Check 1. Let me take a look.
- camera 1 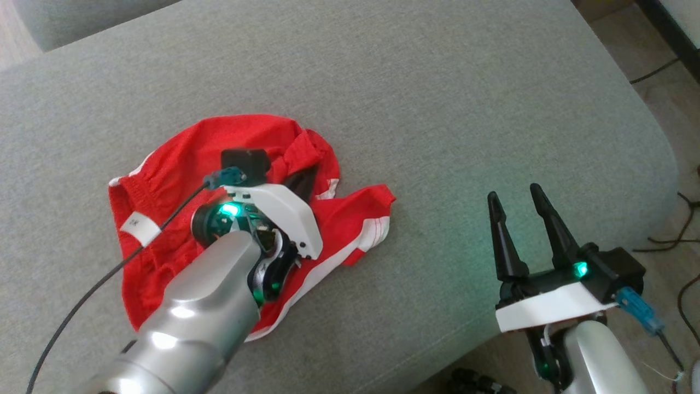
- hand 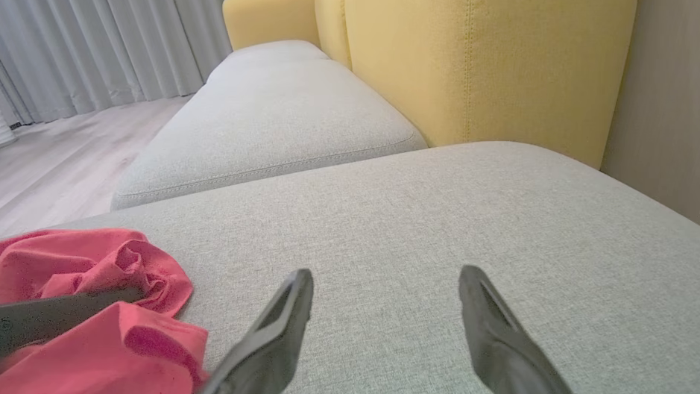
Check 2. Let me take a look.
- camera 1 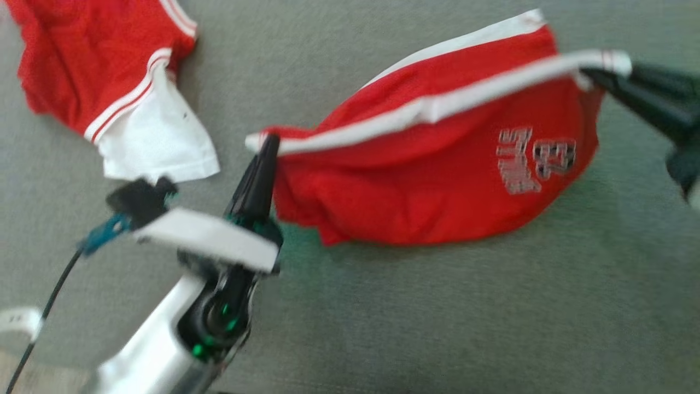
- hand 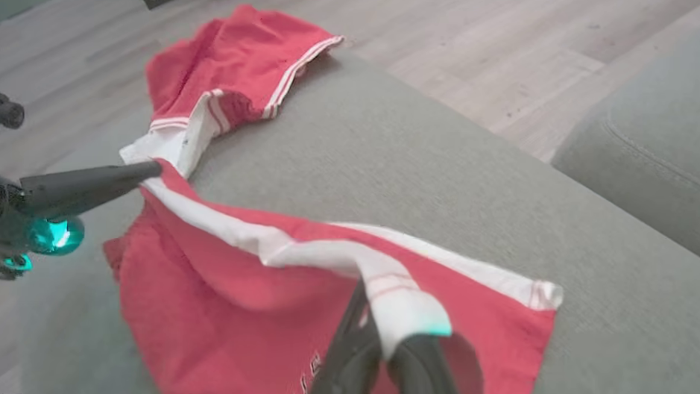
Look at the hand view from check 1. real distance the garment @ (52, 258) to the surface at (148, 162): 0.47 metres
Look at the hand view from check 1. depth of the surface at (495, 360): 0.07 metres
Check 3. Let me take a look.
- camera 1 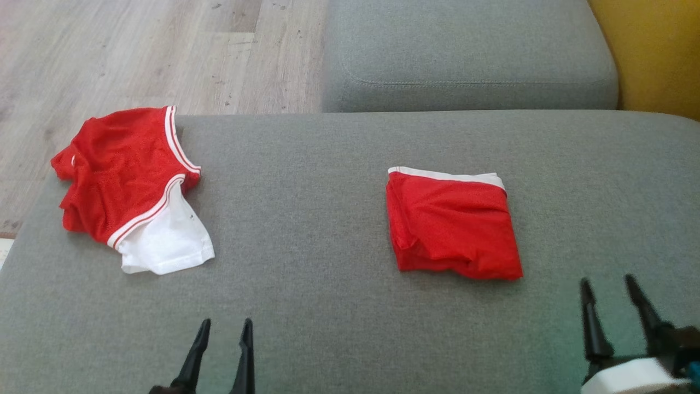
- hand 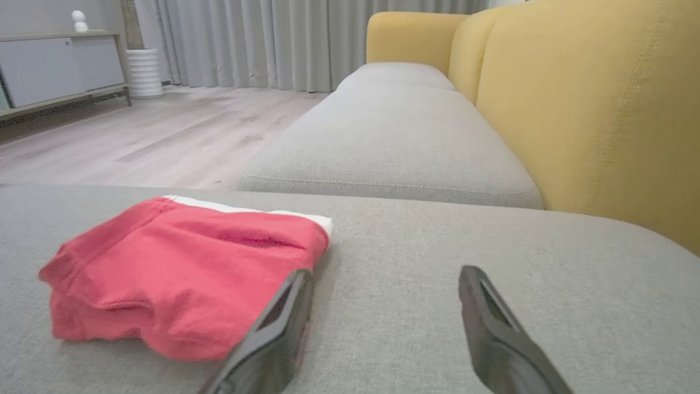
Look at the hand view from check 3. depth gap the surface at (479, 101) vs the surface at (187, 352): 1.29 metres
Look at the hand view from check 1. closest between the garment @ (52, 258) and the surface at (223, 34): the garment @ (52, 258)
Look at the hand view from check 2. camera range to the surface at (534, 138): 0.89 metres
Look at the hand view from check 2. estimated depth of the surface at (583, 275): 0.24 metres
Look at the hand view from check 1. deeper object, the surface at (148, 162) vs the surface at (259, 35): the surface at (259, 35)
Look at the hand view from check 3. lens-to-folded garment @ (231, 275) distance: 0.23 metres
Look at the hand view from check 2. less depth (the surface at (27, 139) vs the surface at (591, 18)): the surface at (591, 18)
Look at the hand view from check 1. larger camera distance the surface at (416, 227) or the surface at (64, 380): the surface at (416, 227)
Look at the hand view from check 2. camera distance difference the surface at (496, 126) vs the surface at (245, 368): 0.71 metres
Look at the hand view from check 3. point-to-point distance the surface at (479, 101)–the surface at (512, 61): 0.43 metres
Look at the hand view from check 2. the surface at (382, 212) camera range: 0.32 metres
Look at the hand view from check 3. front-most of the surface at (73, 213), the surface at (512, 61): the surface at (73, 213)
